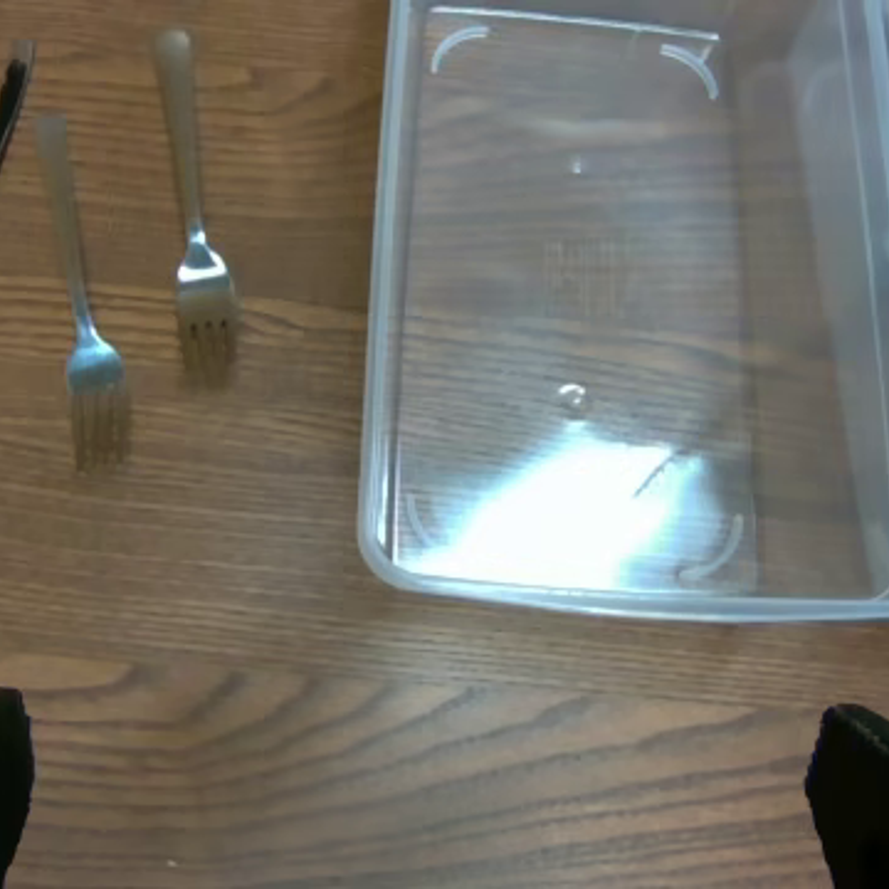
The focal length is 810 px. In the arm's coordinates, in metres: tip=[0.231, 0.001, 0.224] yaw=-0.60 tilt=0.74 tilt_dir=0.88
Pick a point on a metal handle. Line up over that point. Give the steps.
Metal handle: pixel (171, 45)
Going straight down, the gripper lands at: (371, 690)
Error right in the image ~ -0.106 m
Error up in the image ~ 0.301 m
Image right, in the arm's axes = (cos(yaw), sin(yaw)) = (cos(-0.60), sin(-0.60)) = (0.825, -0.565)
Image up, in the arm's axes = (-sin(yaw), cos(yaw)) = (0.565, 0.825)
Move = error right * image right + error up * image up = -0.106 * (0.825, -0.565) + 0.301 * (0.565, 0.825) = (0.083, 0.308) m
Target = tip + move = (0.231, 0.001) + (0.083, 0.308) = (0.314, 0.309) m
Distance to move = sqrt(0.083**2 + 0.308**2) = 0.319 m
Already lined up (within 0.02 m)? 0.319 >= 0.02, so no
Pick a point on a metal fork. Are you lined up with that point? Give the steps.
Metal fork: pixel (95, 374)
Going straight down, the gripper lands at: (371, 690)
Error right in the image ~ -0.122 m
Error up in the image ~ 0.129 m
Image right, in the arm's axes = (cos(yaw), sin(yaw)) = (cos(-0.60), sin(-0.60)) = (0.825, -0.565)
Image up, in the arm's axes = (-sin(yaw), cos(yaw)) = (0.565, 0.825)
Move = error right * image right + error up * image up = -0.122 * (0.825, -0.565) + 0.129 * (0.565, 0.825) = (-0.028, 0.175) m
Target = tip + move = (0.231, 0.001) + (-0.028, 0.175) = (0.203, 0.176) m
Distance to move = sqrt((-0.028)**2 + 0.175**2) = 0.177 m
Lined up (within 0.02 m)? 0.177 >= 0.02, so no
